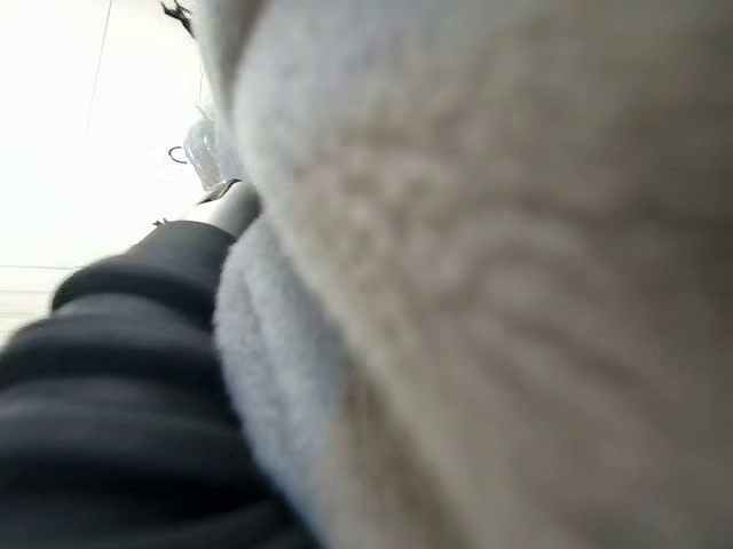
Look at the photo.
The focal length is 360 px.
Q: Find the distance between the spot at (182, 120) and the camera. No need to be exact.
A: ~5 feet
